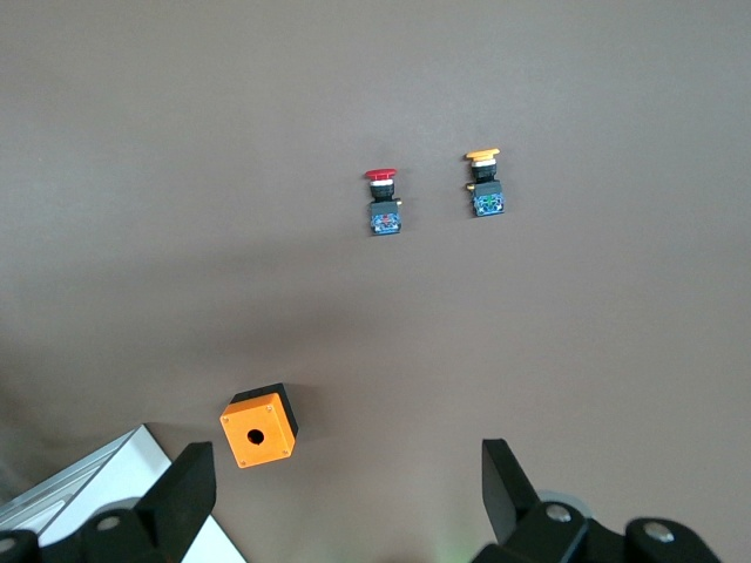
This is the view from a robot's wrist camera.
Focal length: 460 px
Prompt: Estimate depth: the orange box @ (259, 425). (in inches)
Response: 22.6 in.

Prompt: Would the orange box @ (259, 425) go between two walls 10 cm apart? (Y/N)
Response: Y.

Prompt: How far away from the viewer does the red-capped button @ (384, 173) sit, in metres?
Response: 0.536 m.

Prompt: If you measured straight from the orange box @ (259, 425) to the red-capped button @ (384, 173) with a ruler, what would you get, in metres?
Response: 0.349 m.

